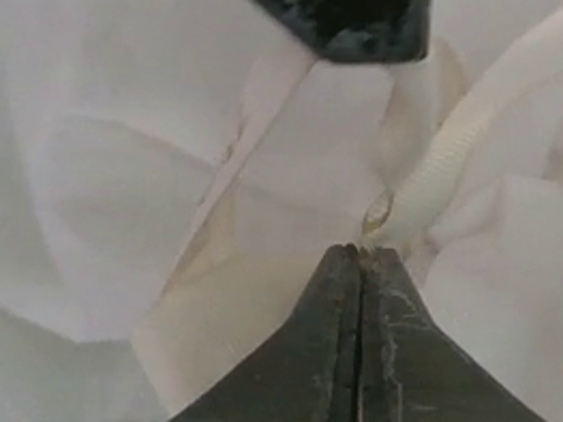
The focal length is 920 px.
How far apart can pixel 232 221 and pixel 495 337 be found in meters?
0.054

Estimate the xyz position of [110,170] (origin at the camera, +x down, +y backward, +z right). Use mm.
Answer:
(-8, -185, -33)

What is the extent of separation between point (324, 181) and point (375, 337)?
0.068m

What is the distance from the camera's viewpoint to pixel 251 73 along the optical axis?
6.53 inches

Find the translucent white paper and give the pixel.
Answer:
(82,108)

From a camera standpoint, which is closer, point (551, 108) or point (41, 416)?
point (551, 108)

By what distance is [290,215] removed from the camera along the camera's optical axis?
0.174 metres

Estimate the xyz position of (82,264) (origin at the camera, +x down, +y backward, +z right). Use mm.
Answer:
(11, -193, -40)

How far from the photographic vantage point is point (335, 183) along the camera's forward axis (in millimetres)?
170

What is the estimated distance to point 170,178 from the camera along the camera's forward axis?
0.589 feet

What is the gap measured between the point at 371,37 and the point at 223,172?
0.241 feet

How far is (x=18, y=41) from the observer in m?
0.192

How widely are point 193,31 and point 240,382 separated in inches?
3.73

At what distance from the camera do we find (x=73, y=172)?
7.42 inches

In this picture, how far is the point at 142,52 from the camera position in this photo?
0.580 feet

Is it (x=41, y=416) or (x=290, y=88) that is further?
(x=41, y=416)

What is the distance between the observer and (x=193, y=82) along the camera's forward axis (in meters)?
0.172
